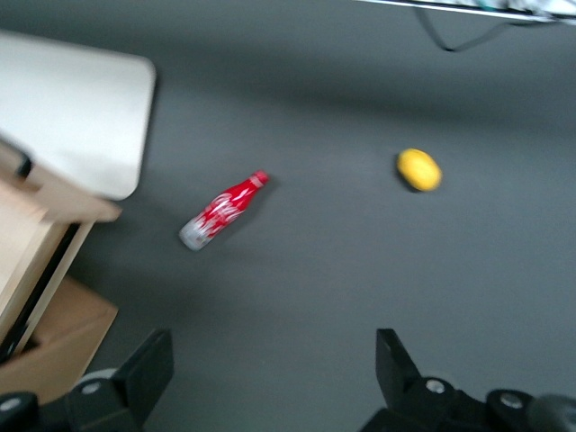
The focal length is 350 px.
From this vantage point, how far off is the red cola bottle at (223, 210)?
25.0 inches

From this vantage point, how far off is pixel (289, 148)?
26.2 inches

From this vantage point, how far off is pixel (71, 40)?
26.5 inches

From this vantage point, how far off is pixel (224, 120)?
26.3 inches

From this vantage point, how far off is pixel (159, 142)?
26.6 inches

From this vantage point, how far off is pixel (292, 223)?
26.4 inches

